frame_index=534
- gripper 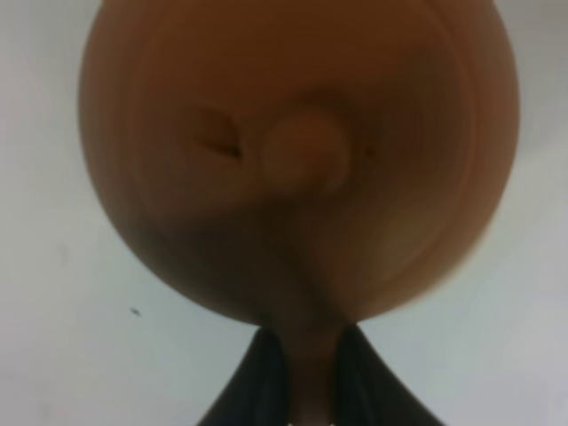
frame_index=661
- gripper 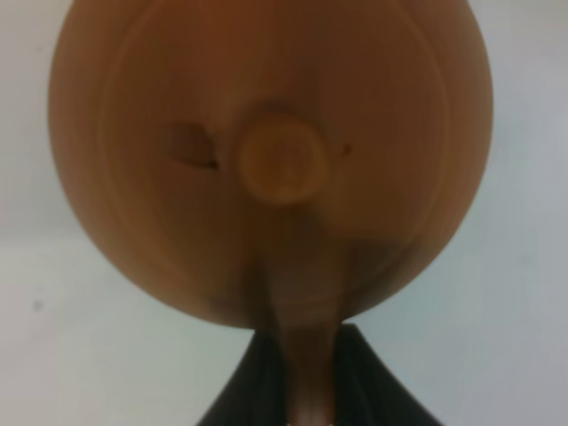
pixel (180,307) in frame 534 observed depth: 21.5 centimeters
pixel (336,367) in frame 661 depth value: 10.3 centimeters
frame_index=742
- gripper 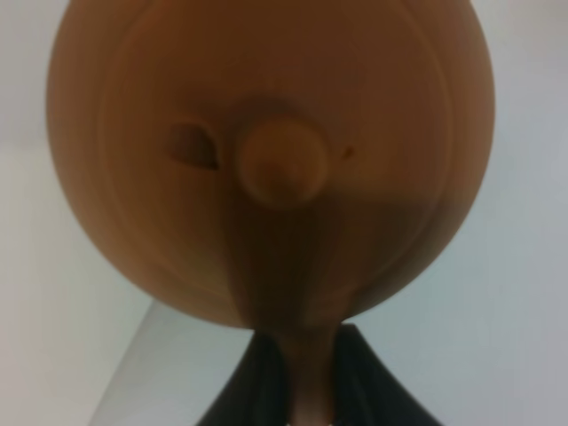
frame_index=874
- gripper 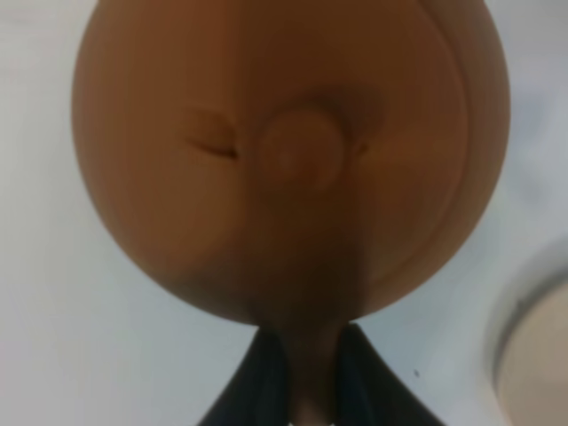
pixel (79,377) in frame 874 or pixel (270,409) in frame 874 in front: pixel (270,409) in frame 874
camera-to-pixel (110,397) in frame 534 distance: 22.9 centimeters
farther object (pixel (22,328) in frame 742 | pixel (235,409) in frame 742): pixel (22,328) in frame 742
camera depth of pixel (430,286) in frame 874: 28.0 centimeters
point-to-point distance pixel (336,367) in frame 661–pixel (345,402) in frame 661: 0.8 centimeters
